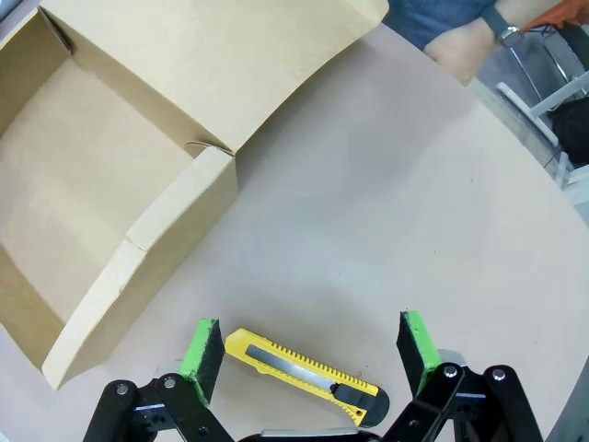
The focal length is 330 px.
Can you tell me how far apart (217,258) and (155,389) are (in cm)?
16.6

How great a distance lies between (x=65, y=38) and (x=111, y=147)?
4.67 inches

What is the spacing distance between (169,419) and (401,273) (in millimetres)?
228

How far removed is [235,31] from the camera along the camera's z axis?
0.636 feet

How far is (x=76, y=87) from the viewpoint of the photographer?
0.257m

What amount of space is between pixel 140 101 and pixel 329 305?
222 millimetres

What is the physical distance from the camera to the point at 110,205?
0.249 metres

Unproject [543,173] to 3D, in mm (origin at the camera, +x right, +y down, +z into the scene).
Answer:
(296, -65, 313)

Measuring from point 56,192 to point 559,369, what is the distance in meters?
0.570

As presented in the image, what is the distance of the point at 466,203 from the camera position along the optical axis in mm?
291

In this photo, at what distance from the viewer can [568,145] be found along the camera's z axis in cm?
122.6

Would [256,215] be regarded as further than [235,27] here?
Yes

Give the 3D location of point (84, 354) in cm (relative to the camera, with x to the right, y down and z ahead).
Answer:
(-13.1, 7.9, 16.8)

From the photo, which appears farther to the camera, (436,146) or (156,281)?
(436,146)

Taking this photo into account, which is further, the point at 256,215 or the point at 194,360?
the point at 256,215

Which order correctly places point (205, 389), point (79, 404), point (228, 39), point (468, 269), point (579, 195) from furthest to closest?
point (579, 195), point (468, 269), point (79, 404), point (228, 39), point (205, 389)

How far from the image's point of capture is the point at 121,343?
233 mm

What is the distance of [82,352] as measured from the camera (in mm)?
162

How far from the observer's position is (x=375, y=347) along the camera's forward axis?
0.259 meters

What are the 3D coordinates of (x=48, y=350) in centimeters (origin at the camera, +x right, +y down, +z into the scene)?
(-16.9, 8.4, 17.3)

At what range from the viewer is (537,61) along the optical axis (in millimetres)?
1329

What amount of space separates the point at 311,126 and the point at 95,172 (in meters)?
0.195

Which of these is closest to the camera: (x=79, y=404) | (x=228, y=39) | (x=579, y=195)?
(x=228, y=39)
